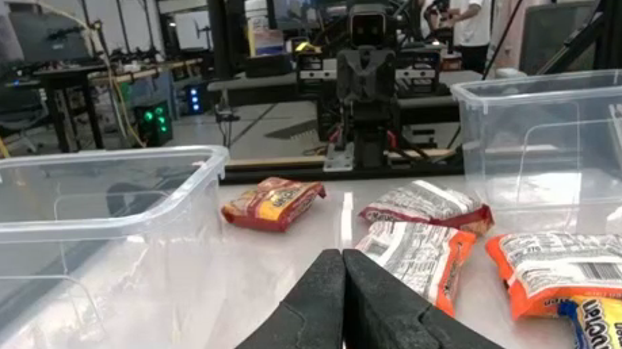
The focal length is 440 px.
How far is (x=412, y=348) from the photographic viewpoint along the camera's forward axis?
0.06 meters

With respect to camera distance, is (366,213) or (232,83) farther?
(232,83)

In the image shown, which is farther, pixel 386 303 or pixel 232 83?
pixel 232 83

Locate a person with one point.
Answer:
(470,0)

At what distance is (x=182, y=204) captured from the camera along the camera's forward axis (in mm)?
276

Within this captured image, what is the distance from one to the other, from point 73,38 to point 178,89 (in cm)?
152.5

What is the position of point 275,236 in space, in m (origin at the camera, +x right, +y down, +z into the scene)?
(-0.046, 0.081, 0.571)

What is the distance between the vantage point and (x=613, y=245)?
0.40m

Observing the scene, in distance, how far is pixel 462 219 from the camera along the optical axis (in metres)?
0.50

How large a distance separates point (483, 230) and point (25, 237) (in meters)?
0.45

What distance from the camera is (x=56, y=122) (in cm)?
436.7

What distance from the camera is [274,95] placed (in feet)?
3.76

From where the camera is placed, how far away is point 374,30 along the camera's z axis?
0.58m

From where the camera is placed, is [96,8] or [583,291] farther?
[96,8]

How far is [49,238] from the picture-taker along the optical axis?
24.7cm

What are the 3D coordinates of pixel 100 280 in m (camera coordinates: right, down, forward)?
(-0.136, 0.069, 0.277)

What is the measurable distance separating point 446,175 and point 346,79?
28.5 centimetres

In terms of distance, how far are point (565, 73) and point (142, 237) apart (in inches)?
27.20
